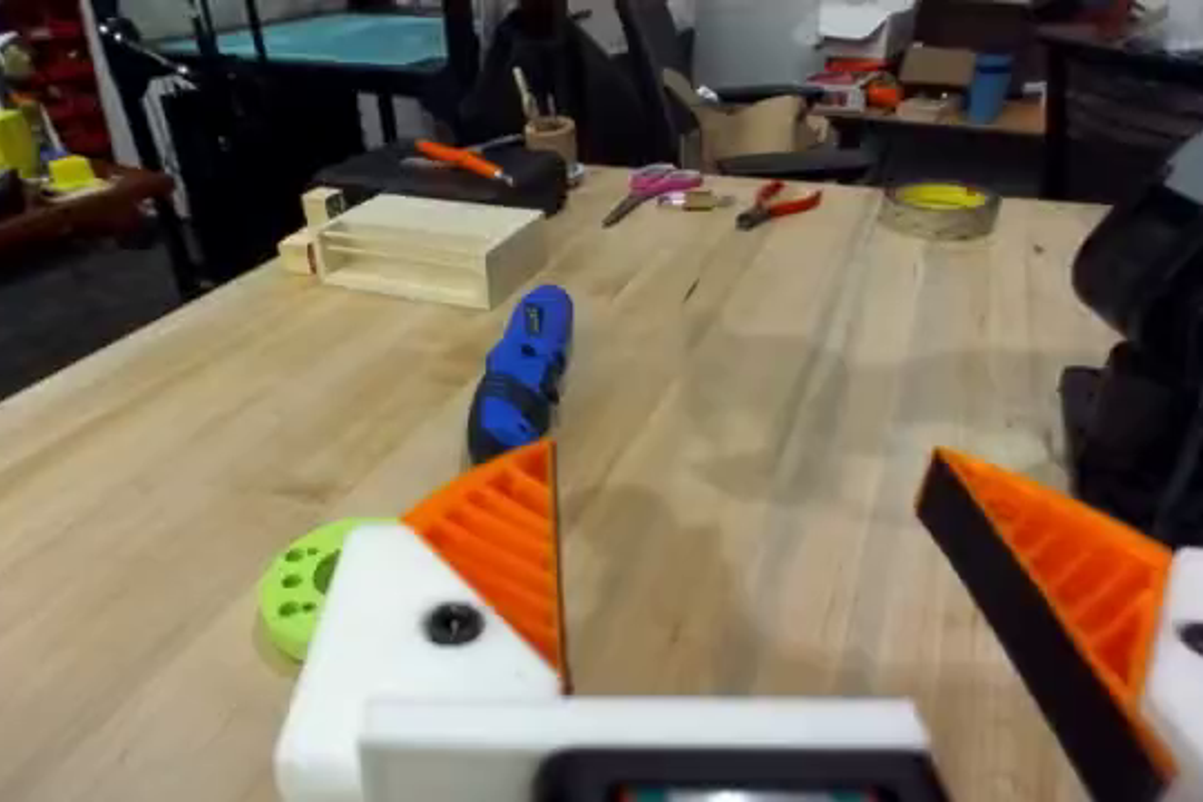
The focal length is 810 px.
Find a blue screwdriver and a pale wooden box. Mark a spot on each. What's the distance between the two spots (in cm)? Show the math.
Blue screwdriver: pixel (520, 366), depth ≈ 52.8 cm
Pale wooden box: pixel (419, 246), depth ≈ 71.4 cm
Offset across the image ≈ 15.0 cm
Depth offset = 71.4 - 52.8 = 18.6 cm
Distance = sqrt(offset across the image^2 + depth offset^2) = sqrt(15.0^2 + 18.6^2) = 23.9 cm
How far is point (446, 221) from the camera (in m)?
0.736
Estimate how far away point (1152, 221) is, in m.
0.367
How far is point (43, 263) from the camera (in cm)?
344.4
